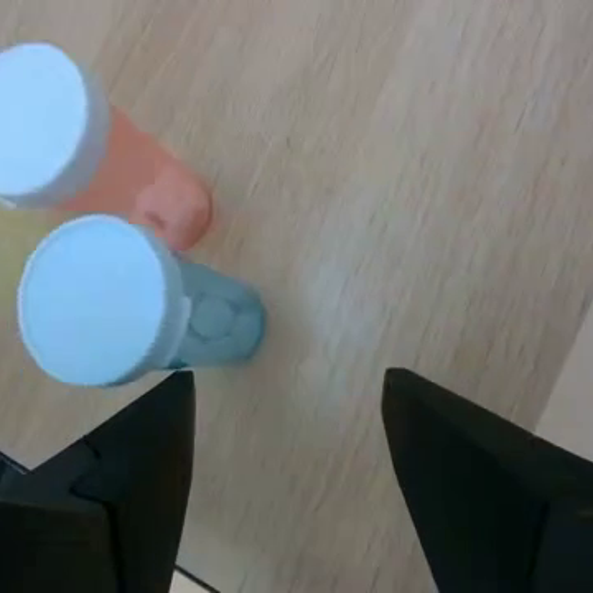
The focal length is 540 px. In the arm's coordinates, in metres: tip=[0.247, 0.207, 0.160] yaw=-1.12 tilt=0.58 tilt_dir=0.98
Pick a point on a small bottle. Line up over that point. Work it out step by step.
Small bottle: at (129, 312)
Going straight down, the gripper lands at: (308, 394)
Gap right in the picture ≈ -0.013 m
Gap up in the picture ≈ 0.013 m
Picture right, in the arm's axes = (cos(yaw), sin(yaw)) = (cos(-1.12), sin(-1.12)) = (0.436, -0.900)
Picture up, in the arm's axes = (-sin(yaw), cos(yaw)) = (0.900, 0.436)
Move = gap right × picture right + gap up × picture up = -0.013 × (0.436, -0.900) + 0.013 × (0.900, 0.436) = (0.006, 0.017) m
Target = tip + move = (0.247, 0.207) + (0.006, 0.017) = (0.253, 0.224) m
Length of the move = √(0.006² + 0.017²) = 0.018 m
Already lined up (within 0.02 m)? 0.018 < 0.02, so yes
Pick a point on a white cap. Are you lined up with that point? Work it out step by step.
White cap: at (33, 109)
Going straight down, the gripper lands at: (308, 394)
Gap right in the picture ≈ -0.031 m
Gap up in the picture ≈ 0.047 m
Picture right, in the arm's axes = (cos(yaw), sin(yaw)) = (cos(-1.12), sin(-1.12)) = (0.436, -0.900)
Picture up, in the arm's axes = (-sin(yaw), cos(yaw)) = (0.900, 0.436)
Move = gap right × picture right + gap up × picture up = -0.031 × (0.436, -0.900) + 0.047 × (0.900, 0.436) = (0.029, 0.048) m
Target = tip + move = (0.247, 0.207) + (0.029, 0.048) = (0.276, 0.255) m
Length of the move = √(0.029² + 0.048²) = 0.056 m
Lined up (within 0.02 m)? 0.056 ≥ 0.02, so no
